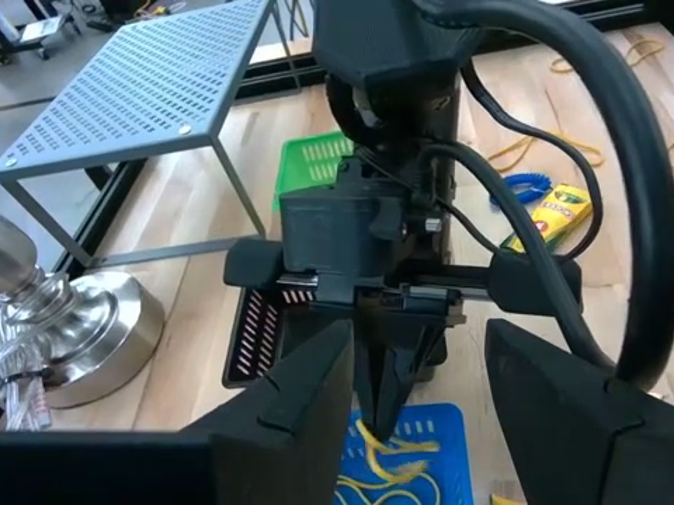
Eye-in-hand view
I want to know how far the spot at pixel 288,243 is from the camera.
That's 0.190 meters.
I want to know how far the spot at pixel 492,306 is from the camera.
That's 0.360 meters.
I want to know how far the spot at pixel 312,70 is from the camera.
That's 0.686 meters.
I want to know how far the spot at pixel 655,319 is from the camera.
That's 0.066 meters.
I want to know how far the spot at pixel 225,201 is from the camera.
That's 0.549 meters.
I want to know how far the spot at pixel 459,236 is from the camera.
That's 0.417 meters.
